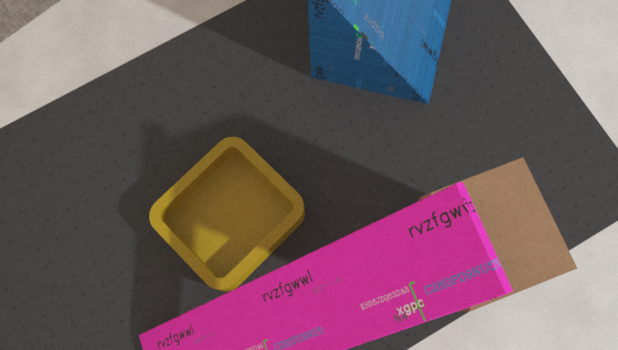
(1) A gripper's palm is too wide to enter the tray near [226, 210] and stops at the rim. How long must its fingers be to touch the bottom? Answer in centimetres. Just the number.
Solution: 1.7
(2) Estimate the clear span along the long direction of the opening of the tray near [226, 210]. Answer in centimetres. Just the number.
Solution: 6.8
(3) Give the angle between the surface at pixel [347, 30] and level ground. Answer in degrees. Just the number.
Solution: 90
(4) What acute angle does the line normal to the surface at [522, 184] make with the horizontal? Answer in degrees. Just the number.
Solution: 90
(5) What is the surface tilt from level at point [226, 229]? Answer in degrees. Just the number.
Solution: 0
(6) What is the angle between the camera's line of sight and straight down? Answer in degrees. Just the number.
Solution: 14
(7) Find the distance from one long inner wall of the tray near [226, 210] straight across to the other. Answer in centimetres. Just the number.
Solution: 6.1
